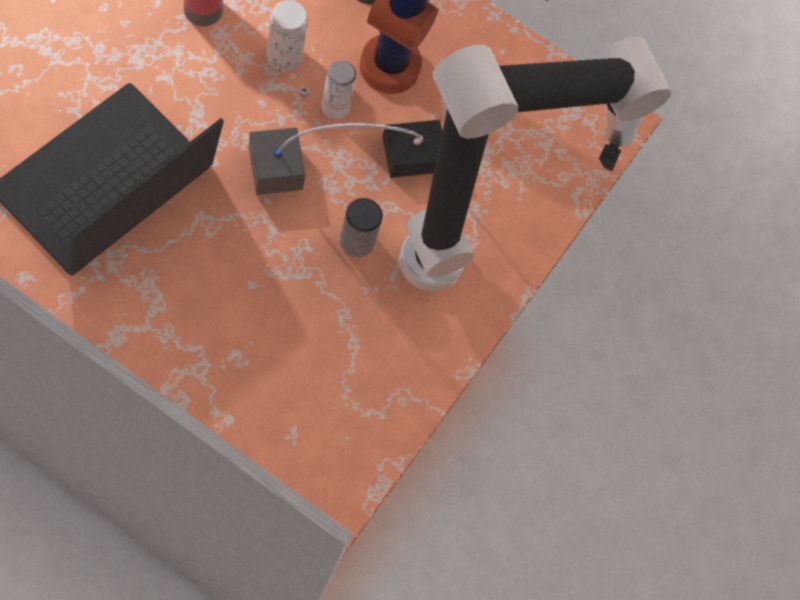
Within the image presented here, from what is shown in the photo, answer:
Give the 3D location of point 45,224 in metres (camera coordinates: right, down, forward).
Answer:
(-0.632, -0.135, 2.691)

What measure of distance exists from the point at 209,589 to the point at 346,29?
1175 mm

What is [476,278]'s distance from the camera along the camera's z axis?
109.42 inches

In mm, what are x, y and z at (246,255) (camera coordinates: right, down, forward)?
(-278, -81, 2734)

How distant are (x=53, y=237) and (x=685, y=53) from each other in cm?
183.8

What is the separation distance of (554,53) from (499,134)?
0.723ft

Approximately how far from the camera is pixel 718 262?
3.626m

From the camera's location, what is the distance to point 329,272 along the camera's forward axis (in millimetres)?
2744

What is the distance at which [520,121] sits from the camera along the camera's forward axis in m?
2.913

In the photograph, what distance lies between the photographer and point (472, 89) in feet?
6.923

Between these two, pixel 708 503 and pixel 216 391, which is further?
pixel 708 503

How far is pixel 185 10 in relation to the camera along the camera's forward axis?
2878mm

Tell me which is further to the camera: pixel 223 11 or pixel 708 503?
pixel 708 503

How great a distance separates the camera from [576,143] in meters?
2.912

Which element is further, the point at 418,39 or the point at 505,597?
the point at 505,597

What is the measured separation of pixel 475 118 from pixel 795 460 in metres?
1.691

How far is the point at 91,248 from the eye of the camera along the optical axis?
261.5 cm
